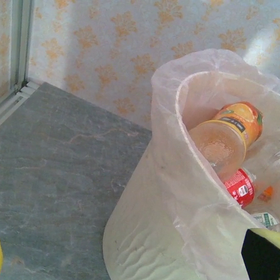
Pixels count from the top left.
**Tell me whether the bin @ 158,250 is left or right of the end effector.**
Right, no doubt.

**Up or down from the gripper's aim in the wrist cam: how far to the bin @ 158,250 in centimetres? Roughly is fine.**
Roughly 14 centimeters down.

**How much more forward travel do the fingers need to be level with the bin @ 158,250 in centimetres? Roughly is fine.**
The bin @ 158,250 is 12 centimeters ahead.

